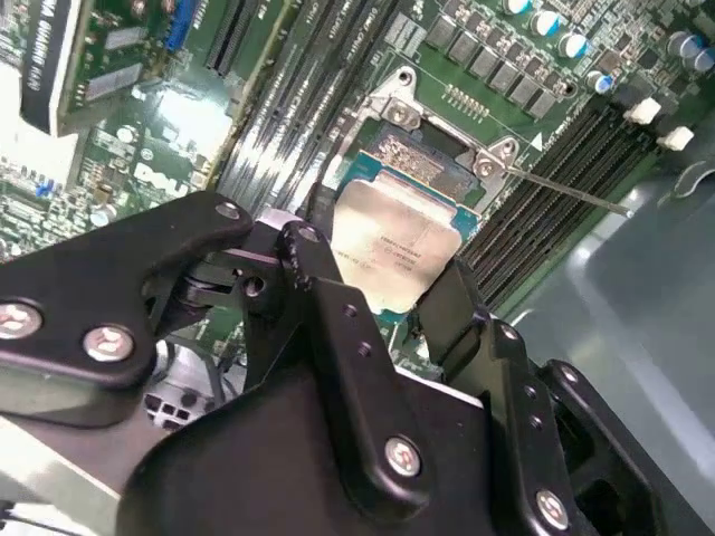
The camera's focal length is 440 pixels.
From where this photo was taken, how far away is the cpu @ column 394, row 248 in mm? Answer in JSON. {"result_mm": 144}
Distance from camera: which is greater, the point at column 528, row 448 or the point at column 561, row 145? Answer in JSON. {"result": "point at column 561, row 145"}
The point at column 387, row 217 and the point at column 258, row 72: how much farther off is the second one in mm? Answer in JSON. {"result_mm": 55}
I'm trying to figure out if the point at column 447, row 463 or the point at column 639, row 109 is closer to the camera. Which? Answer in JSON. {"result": "point at column 447, row 463"}
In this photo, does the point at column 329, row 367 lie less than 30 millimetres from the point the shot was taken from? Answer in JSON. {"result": false}
